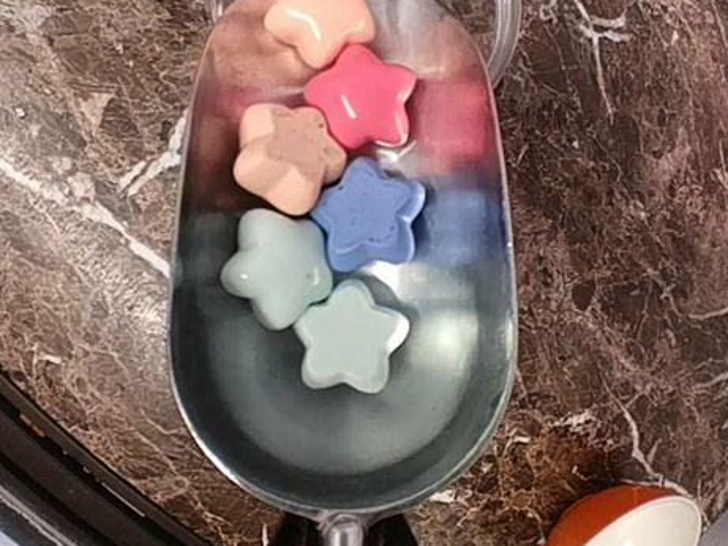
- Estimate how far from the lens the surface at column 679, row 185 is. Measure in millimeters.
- Roughly 271 mm from the viewpoint.
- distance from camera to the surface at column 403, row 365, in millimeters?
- It's about 92 mm away.
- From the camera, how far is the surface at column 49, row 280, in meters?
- It's 0.214 m away.
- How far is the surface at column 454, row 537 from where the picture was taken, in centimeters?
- That's 29.7 cm.
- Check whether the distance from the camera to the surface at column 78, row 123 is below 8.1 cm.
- no
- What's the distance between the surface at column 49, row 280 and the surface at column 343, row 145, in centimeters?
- Best guess: 18.2 cm.
